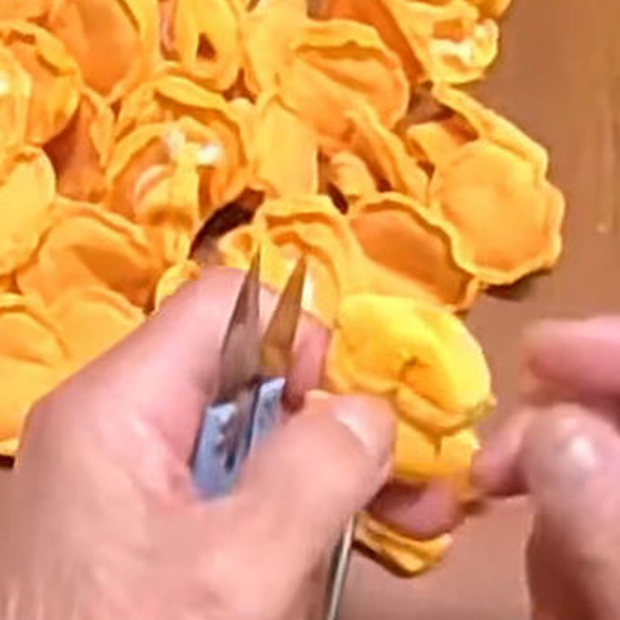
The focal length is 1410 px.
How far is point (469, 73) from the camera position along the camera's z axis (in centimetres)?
53.9

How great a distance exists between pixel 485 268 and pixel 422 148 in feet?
0.18

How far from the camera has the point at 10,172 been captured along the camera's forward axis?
0.44 metres

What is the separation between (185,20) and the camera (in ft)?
1.60

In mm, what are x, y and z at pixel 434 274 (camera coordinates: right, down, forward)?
(40, -12, 463)

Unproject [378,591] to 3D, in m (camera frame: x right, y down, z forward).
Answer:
(0.020, 0.082, 0.420)

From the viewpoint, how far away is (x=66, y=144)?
0.47 metres

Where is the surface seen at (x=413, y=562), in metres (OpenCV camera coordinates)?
(0.030, 0.074, 0.423)

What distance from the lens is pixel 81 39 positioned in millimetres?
480

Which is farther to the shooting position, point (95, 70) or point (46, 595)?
point (95, 70)

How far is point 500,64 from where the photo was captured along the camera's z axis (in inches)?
21.60

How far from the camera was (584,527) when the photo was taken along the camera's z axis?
27.8 centimetres

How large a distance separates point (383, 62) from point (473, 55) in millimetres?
52

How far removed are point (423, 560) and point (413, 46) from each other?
0.19 meters

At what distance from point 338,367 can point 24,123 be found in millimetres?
197

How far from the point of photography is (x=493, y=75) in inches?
21.45

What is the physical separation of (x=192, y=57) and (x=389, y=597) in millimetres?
196

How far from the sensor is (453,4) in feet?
1.75

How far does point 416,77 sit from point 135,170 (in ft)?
0.40
